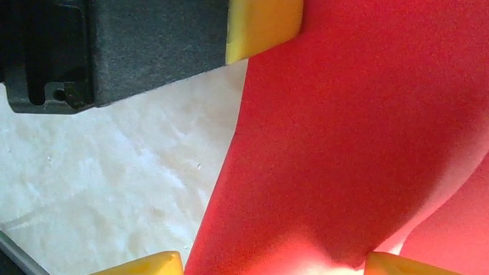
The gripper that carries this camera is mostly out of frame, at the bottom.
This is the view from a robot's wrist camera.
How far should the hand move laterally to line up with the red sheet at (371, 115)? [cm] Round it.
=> Right by 3 cm
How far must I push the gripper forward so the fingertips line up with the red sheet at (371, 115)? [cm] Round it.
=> 3 cm
